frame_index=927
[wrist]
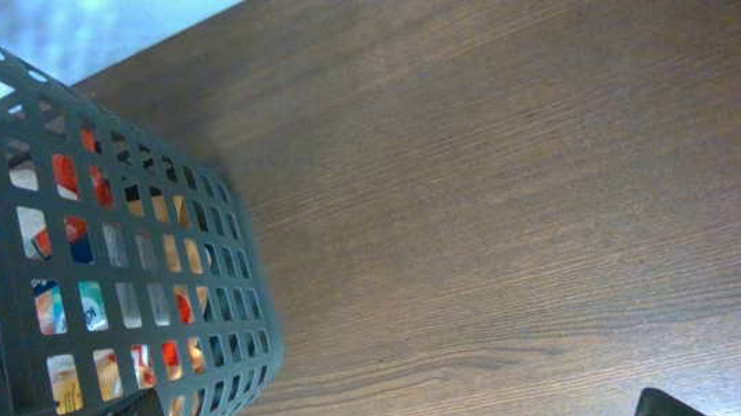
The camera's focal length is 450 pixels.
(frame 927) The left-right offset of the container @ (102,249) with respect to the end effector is 0.162 m left.
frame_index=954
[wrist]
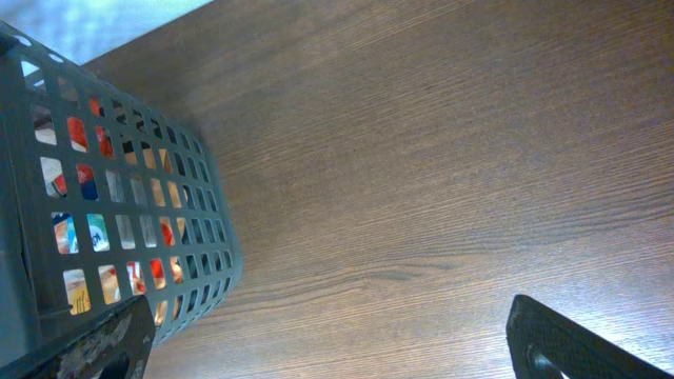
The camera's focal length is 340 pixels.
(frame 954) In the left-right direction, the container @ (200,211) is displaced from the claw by 0.143 m left.
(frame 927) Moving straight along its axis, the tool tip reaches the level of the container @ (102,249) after 0.144 m.
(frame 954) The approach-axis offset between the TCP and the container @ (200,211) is 0.245 m.
